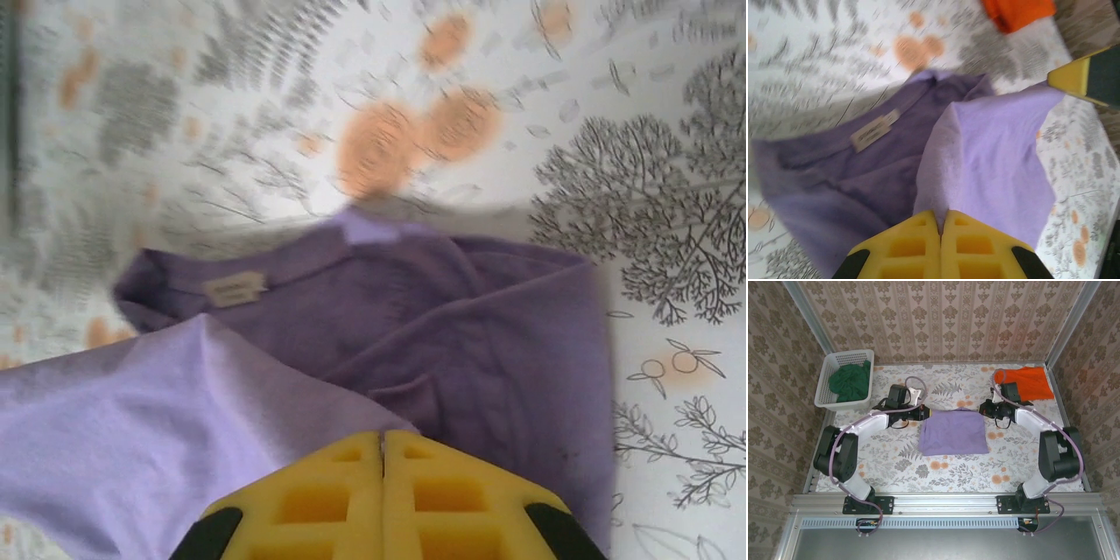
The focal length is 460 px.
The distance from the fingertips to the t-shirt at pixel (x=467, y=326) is 3 inches.
